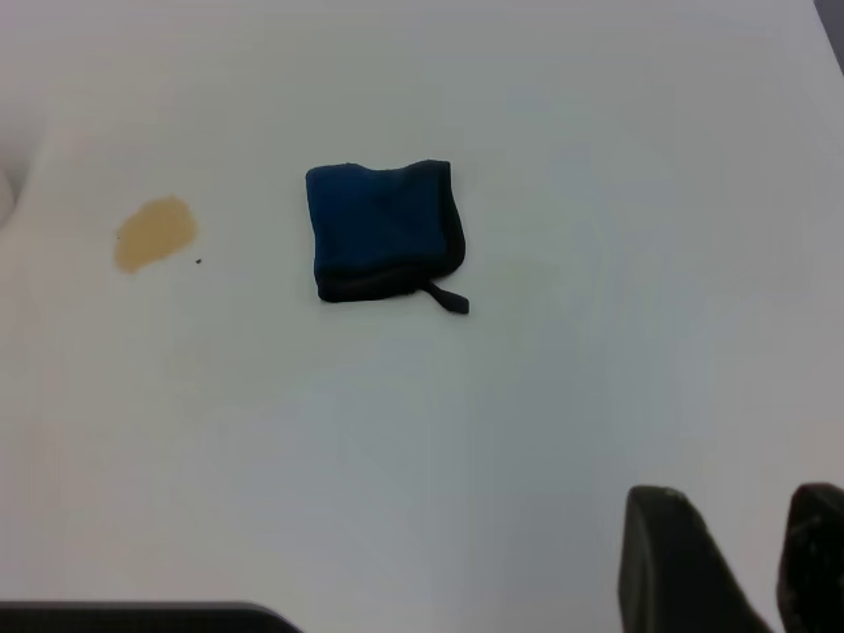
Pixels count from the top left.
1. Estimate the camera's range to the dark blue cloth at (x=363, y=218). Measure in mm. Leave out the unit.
583
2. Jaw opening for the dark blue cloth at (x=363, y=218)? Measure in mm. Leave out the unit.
93
